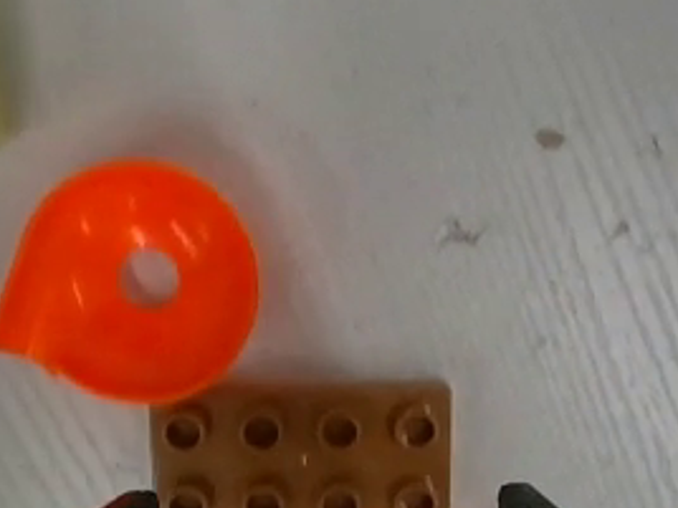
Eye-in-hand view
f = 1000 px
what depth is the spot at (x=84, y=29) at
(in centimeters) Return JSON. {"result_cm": 21.0}
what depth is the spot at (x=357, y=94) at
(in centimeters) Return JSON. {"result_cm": 21.1}
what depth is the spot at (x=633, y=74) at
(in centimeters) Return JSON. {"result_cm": 21.1}
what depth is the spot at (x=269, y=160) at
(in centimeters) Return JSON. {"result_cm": 21.2}
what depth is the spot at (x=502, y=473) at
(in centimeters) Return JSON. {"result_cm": 21.7}
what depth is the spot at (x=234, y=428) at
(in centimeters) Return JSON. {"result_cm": 20.6}
